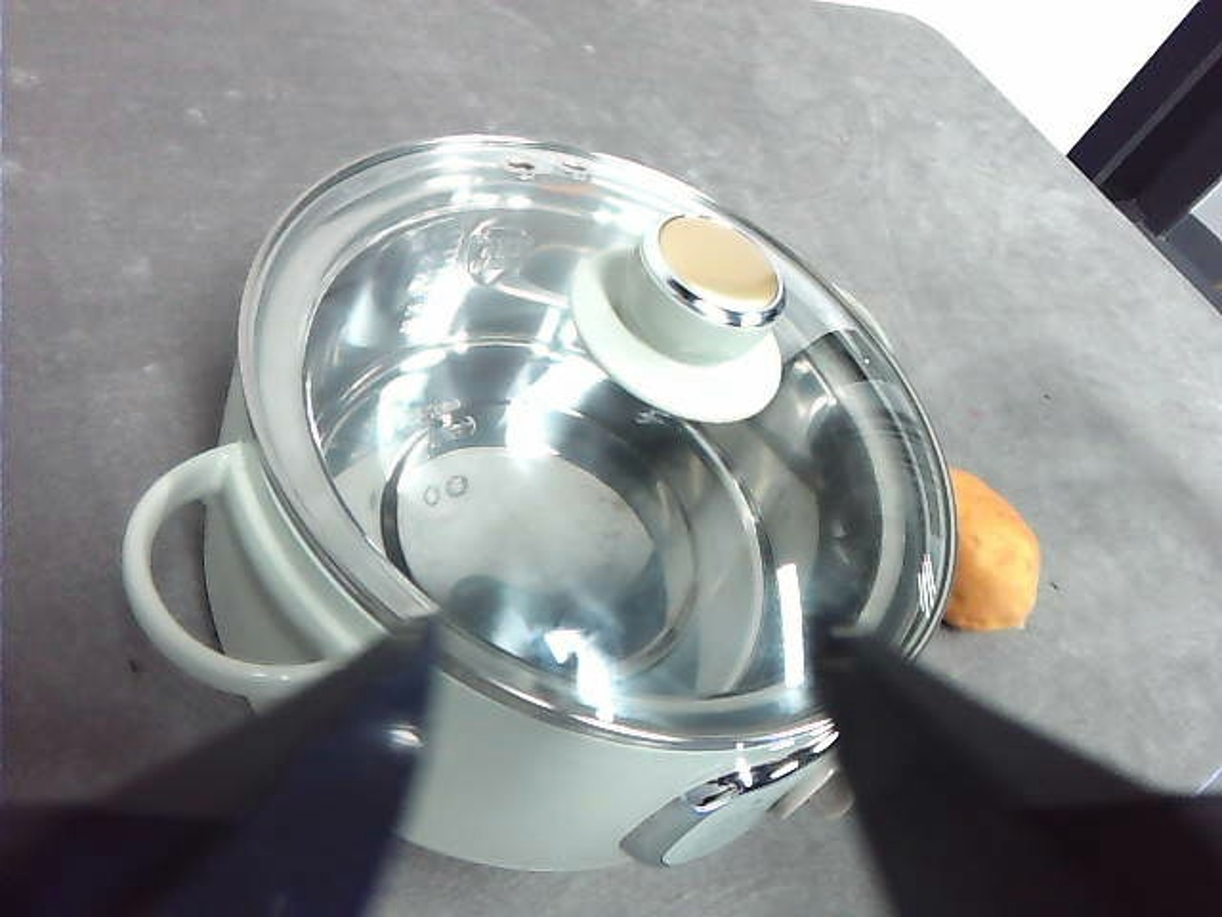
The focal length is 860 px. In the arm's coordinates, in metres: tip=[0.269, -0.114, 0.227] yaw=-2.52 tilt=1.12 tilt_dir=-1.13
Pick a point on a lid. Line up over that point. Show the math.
Lid: pixel (566, 411)
Going straight down, the gripper lands: below the picture
Gap right in the picture ~ 0.029 m
Gap up in the picture ~ 0.204 m
Picture right, in the arm's axes = (cos(yaw), sin(yaw)) = (cos(-2.52), sin(-2.52)) = (-0.813, -0.582)
Picture up, in the arm's axes = (-sin(yaw), cos(yaw)) = (0.582, -0.813)
Move = gap right * picture right + gap up * picture up = 0.029 * (-0.813, -0.582) + 0.204 * (0.582, -0.813) = (0.095, -0.183) m
Target = tip + move = (0.269, -0.114) + (0.095, -0.183) = (0.364, -0.297) m
Length of the move = sqrt(0.095**2 + (-0.183)**2) = 0.206 m
Already lined up (within 0.02 m)? 0.206 >= 0.02, so no
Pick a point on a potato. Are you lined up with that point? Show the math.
Potato: pixel (995, 587)
Going straight down, the gripper lands: below the picture
Gap right in the picture ~ 0.272 m
Gap up in the picture ~ 0.184 m
Picture right, in the arm's axes = (cos(yaw), sin(yaw)) = (cos(-2.52), sin(-2.52)) = (-0.813, -0.582)
Picture up, in the arm's axes = (-sin(yaw), cos(yaw)) = (0.582, -0.813)
Move = gap right * picture right + gap up * picture up = 0.272 * (-0.813, -0.582) + 0.184 * (0.582, -0.813) = (-0.114, -0.308) m
Target = tip + move = (0.269, -0.114) + (-0.114, -0.308) = (0.155, -0.422) m
Length of the move = sqrt((-0.114)**2 + (-0.308)**2) = 0.328 m
Lined up (within 0.02 m)? 0.328 >= 0.02, so no
